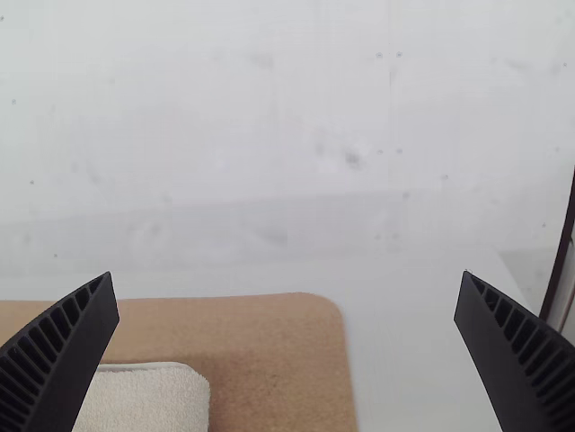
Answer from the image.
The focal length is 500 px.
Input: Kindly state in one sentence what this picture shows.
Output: The picture shows a gripper's view of a pale fabric item on a brown, round-cornered board or mat, which lies on a white surface in front of a marked, whitish wall.
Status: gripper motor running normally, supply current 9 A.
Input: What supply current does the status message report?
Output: 9 A
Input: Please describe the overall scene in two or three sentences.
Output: The view shows a white surface bearing a brown, round-cornered board or mat, with a cream-coloured fabric item resting on it at the lower left. Behind it is a pale wall with scattered marks and smudges. Two dark, ridged gripper fingers extend into the frame from the left and right edges, and a dark cord-like line is visible at the far right.
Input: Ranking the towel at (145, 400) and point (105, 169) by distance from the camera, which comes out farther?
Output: Point (105, 169)
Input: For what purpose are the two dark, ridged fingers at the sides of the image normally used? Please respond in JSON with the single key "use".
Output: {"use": "gripping and holding objects"}
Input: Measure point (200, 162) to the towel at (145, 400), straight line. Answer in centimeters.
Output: Around 48.9 cm
